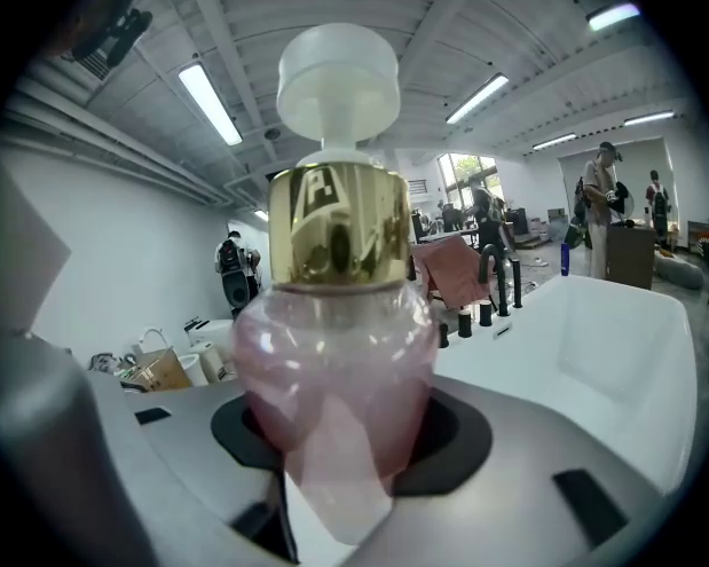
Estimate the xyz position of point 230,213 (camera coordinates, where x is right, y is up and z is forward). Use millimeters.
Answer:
(-3254, 1840, 3799)

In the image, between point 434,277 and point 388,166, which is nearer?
point 434,277

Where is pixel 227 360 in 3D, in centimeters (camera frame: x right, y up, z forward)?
(-164.6, -99.7, 183.6)

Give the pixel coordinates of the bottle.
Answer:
[338,371]

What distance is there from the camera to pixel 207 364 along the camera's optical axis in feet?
4.54

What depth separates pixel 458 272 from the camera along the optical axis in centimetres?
126.1

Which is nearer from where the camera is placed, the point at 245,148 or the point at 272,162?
the point at 245,148

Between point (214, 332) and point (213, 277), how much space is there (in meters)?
1.50

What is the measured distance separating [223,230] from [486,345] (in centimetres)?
477.7

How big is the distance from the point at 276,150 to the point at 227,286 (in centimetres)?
244.1

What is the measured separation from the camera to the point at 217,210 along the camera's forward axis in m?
3.19

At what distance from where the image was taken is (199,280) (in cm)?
233.7

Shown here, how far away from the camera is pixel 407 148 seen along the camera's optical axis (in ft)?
9.48

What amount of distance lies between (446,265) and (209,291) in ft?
11.54

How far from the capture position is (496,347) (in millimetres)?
518

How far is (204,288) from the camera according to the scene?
7.892 ft

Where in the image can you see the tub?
(611, 337)

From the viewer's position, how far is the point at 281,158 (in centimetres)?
249.2

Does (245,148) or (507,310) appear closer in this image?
(507,310)
